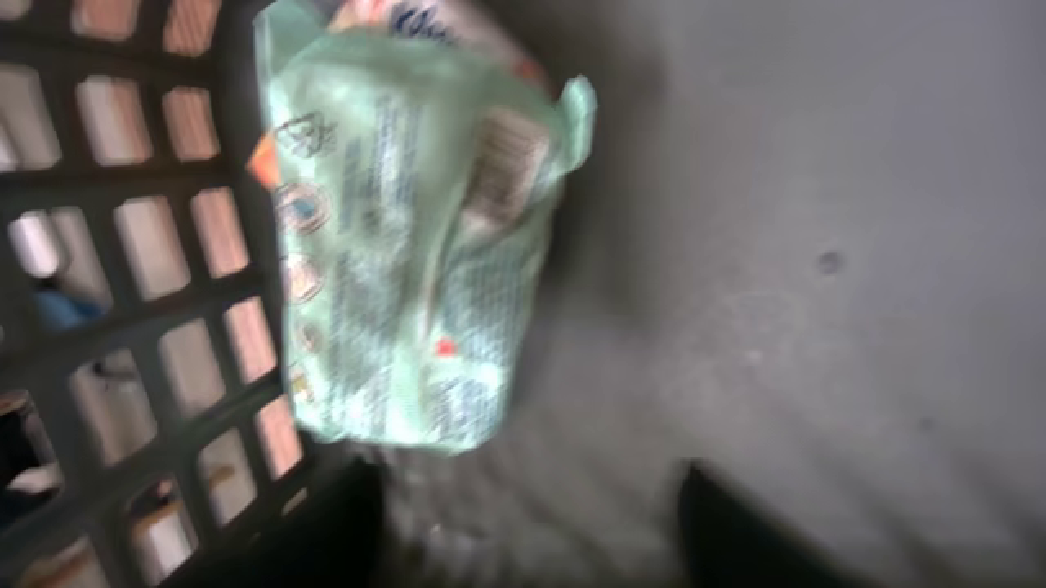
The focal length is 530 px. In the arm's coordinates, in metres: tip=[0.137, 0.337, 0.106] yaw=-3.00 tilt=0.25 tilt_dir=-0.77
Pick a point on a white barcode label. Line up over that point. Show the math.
White barcode label: at (514, 138)
Spot straight below the gripper: (562, 332)
Error right in the picture ≈ -0.009 m
Error up in the picture ≈ 0.061 m
Picture right, in the arm's axes = (cos(yaw), sin(yaw)) = (cos(-3.00), sin(-3.00)) = (-0.990, -0.141)
Picture up, in the arm's axes = (-sin(yaw), cos(yaw)) = (0.141, -0.990)
Move = error right × picture right + error up × picture up = -0.009 × (-0.990, -0.141) + 0.061 × (0.141, -0.990) = (0.018, -0.059) m
Goal = tip + move = (0.137, 0.337) + (0.018, -0.059) = (0.155, 0.278) m
Distance to move = √(0.018² + (-0.059)²) = 0.062 m
Already lined up (within 0.02 m)? 0.062 ≥ 0.02, so no
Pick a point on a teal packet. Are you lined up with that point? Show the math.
Teal packet: at (430, 149)
Spot straight below the gripper: (562, 332)
Error right in the picture ≈ -0.028 m
Error up in the picture ≈ 0.058 m
Picture right, in the arm's axes = (cos(yaw), sin(yaw)) = (cos(-3.00), sin(-3.00)) = (-0.990, -0.141)
Picture up, in the arm's axes = (-sin(yaw), cos(yaw)) = (0.141, -0.990)
Move = error right × picture right + error up × picture up = -0.028 × (-0.990, -0.141) + 0.058 × (0.141, -0.990) = (0.036, -0.053) m
Goal = tip + move = (0.137, 0.337) + (0.036, -0.053) = (0.173, 0.284) m
Distance to move = √(0.036² + (-0.053)²) = 0.064 m
Lined up (within 0.02 m)? 0.064 ≥ 0.02, so no
